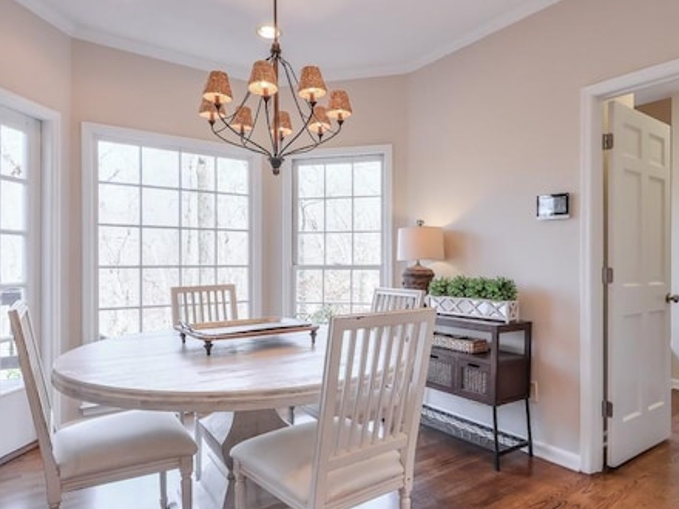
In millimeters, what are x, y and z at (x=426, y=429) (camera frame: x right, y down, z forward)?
(626, 1253, 3279)

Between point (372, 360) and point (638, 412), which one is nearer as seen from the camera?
point (372, 360)

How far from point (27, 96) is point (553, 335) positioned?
3.51 metres

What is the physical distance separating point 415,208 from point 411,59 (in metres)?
1.17

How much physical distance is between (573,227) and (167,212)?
115 inches

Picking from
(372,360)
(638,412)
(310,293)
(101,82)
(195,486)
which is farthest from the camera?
(310,293)

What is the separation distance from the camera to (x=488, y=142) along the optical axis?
317cm

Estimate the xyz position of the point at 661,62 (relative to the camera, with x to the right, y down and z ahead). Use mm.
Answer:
(1603, -954, 2288)

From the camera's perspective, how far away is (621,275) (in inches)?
105

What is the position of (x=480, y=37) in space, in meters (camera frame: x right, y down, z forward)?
(0.97, -1.48, 3.20)

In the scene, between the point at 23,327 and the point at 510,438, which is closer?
the point at 23,327

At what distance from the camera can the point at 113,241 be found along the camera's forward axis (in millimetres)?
3494

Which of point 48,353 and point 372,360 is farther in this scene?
point 48,353

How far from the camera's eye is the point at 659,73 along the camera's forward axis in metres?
2.28

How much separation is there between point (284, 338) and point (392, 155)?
208 centimetres

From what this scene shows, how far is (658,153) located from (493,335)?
166cm

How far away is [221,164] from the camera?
13.0 ft

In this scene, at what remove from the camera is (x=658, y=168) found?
2.96 meters

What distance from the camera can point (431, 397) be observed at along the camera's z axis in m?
3.54

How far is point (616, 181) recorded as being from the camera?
264 centimetres

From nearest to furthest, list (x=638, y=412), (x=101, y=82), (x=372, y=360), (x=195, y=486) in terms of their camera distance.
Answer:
(x=372, y=360) < (x=195, y=486) < (x=638, y=412) < (x=101, y=82)

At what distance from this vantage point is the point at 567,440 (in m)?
2.67

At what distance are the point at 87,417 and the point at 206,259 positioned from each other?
56.1 inches
